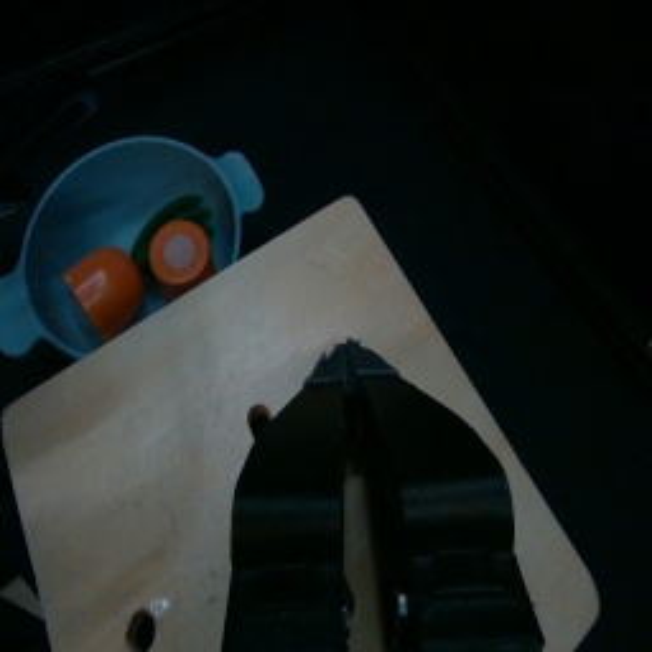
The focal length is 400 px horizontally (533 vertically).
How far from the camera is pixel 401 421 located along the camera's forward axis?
0.091m

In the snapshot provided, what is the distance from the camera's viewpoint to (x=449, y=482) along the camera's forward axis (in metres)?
0.074

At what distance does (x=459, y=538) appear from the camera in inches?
2.82

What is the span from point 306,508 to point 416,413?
3.4 centimetres

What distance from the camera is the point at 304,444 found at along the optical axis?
85 millimetres

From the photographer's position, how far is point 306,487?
0.074m

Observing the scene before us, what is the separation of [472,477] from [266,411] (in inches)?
2.76

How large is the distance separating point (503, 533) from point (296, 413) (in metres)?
0.048

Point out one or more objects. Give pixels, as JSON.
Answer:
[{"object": "blue bowl", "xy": [128, 243]}]

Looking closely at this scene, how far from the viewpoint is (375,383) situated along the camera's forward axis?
4.29 inches

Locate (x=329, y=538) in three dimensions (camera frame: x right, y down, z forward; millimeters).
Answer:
(1, 28, 71)

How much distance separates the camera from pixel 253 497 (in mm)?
73

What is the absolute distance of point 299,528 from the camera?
71 millimetres

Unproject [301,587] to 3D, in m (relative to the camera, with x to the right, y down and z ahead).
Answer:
(-0.004, 0.034, 0.070)

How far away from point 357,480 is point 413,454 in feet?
0.129
